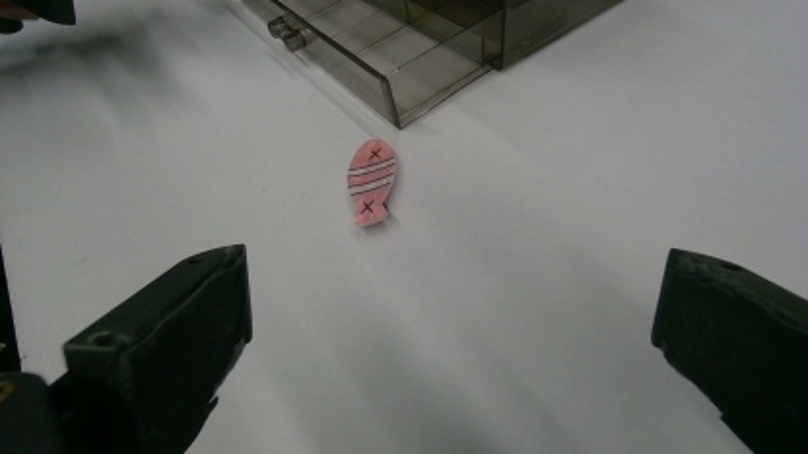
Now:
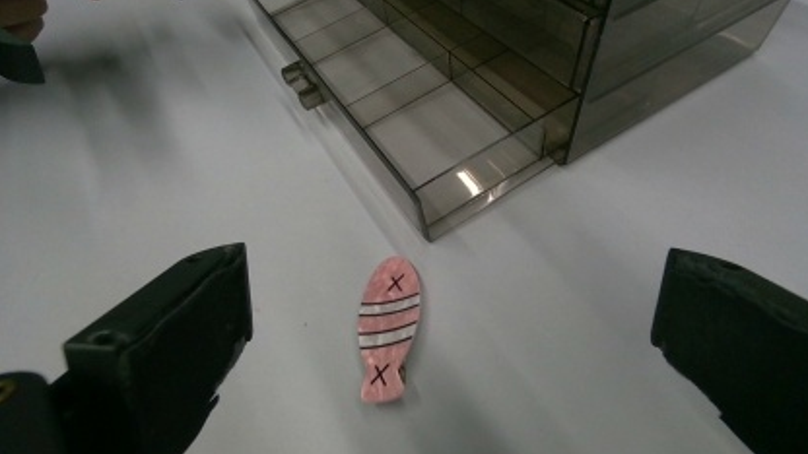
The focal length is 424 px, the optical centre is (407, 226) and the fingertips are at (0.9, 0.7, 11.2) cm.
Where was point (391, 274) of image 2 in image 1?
[371, 149]
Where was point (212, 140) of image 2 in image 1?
[213, 84]
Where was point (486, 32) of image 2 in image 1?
out of view
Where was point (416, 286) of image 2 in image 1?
[391, 154]
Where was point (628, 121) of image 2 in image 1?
[547, 37]
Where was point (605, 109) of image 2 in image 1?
[526, 27]
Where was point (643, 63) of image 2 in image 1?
out of view
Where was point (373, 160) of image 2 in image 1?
[350, 76]
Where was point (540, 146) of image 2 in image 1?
[481, 56]
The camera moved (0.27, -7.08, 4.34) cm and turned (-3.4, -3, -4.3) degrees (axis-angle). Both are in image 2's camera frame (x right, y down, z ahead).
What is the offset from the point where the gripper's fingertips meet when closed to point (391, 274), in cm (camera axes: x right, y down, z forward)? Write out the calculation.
Match in image 1: (371, 149)
Lens distortion: small
Without the rotation = (371, 149) rotated by (3.4, 3, 4.3) degrees = (400, 121)
Disparity in y = 121 - 274 = -153 px
Pixels from centre = 121 - 226 = -105 px
Depth = (focal length · move down - pixels from centre · move ahead) / disparity = (424 · (-7.08) - (-105) · 4.34) / (-153) = (-3001.92 - (-455.7)) / (-153) = -2546.22 / (-153) = 16.6 cm
Right of the camera = (x - centre x) · depth / focal length = (391 - 407) · 16.6 / 424 = -0.6 cm
Down from the camera = (y - centre y) · depth / focal length = (274 - 226) · 16.6 / 424 = 1.9 cm
From the fingertips = (right, down, depth) - fingertips = (-0.6, 1.9, 16.6) - (0.9, 0.7, 11.2) = (-1.5, 1.2, 5.4) cm
Between the fingers? no
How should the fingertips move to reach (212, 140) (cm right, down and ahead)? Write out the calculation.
Match in image 1: (213, 84)
Lens distortion: small
Without the rotation = (213, 84) rotated by (3.4, 3, 4.3) degrees = (247, 45)
Disparity in y = 45 - 140 = -95 px
Pixels from centre = 45 - 226 = -181 px
Depth = (focal length · move down - pixels from centre · move ahead) / disparity = (424 · (-7.08) - (-181) · 4.34) / (-95) = (-3001.92 - (-785.54)) / (-95) = -2216.38 / (-95) = 23.3 cm
Right of the camera = (x - centre x) · depth / focal length = (212 - 407) · 23.3 / 424 = -10.7 cm
Down from the camera = (y - centre y) · depth / focal length = (140 - 226) · 23.3 / 424 = -4.7 cm
From the fingertips = (right, down, depth) - fingertips = (-10.7, -4.7, 23.3) - (0.9, 0.7, 11.2) = (-11.6, -5.4, 12.1) cm
Between the fingers? no
